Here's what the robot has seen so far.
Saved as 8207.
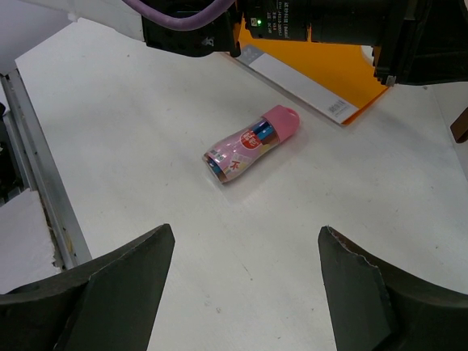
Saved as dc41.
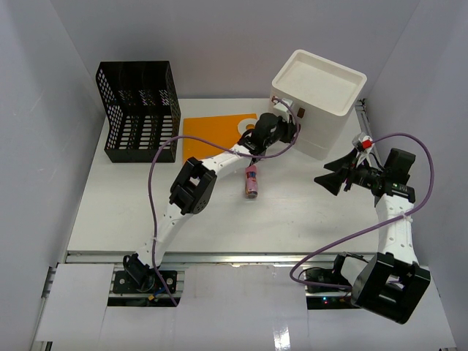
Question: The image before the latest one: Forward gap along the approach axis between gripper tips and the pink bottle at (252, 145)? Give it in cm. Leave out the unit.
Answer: 21.4

